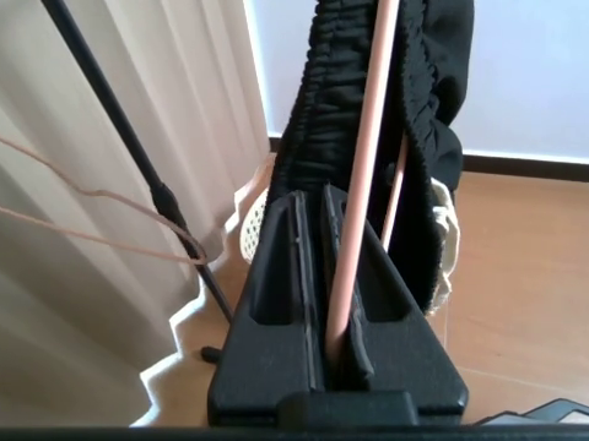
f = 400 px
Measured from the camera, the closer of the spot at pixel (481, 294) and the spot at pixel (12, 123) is the spot at pixel (12, 123).
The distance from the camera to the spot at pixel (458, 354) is 1.2m.
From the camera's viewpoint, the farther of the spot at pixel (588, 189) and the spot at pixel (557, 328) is the spot at pixel (588, 189).
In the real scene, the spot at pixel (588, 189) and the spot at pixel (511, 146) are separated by 0.3m, point to point.
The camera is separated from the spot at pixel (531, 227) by 1.4m.
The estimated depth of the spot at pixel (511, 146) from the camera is 1.5m.
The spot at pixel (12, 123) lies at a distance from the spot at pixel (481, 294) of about 1.3m.
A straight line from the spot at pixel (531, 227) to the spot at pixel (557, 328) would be 0.4m long.
